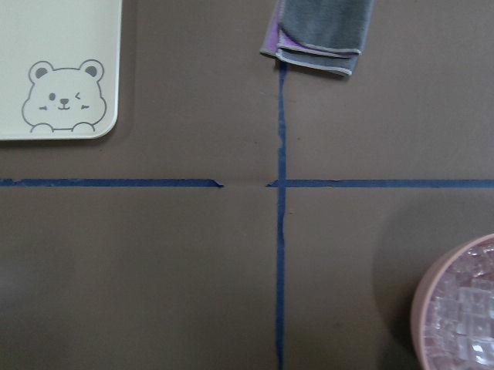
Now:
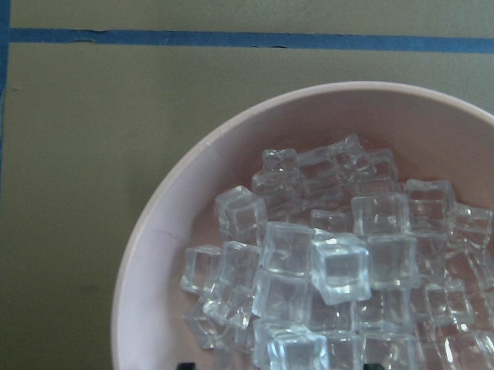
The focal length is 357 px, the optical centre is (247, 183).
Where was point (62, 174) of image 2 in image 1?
[320, 260]
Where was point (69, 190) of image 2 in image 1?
[324, 269]
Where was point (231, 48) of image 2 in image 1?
[409, 188]
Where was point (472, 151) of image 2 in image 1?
out of view
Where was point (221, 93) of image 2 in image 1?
[405, 213]
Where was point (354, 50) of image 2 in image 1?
[476, 188]
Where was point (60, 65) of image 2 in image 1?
[315, 199]
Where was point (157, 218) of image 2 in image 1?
[430, 289]
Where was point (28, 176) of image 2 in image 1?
[301, 261]
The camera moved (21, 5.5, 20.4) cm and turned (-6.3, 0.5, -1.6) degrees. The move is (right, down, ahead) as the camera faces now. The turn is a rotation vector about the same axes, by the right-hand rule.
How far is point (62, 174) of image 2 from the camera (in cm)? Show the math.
Same point in image 1: (320, 260)
Lens distortion: small
Without the rotation = (320, 260) rotated by (6.3, -0.5, 1.6) degrees = (314, 222)
Shift in x = 314 − 62 = 252 px
Pixels from centre = 314 − 247 = 67 px
Depth = (focal length × move right − pixels from centre × move ahead) / shift = (357 × 21 − 67 × 20.4) / 252 = (7497 − 1366.8) / 252 = 6130.2 / 252 = 24.3 cm
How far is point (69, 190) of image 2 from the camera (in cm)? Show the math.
Same point in image 1: (324, 269)
Lens distortion: small
Without the rotation = (324, 269) rotated by (6.3, -0.5, 1.6) degrees = (317, 230)
Shift in x = 317 − 69 = 248 px
Pixels from centre = 317 − 247 = 70 px
Depth = (focal length × move right − pixels from centre × move ahead) / shift = (357 × 21 − 70 × 20.4) / 248 = (7497 − 1428) / 248 = 6069 / 248 = 24.5 cm
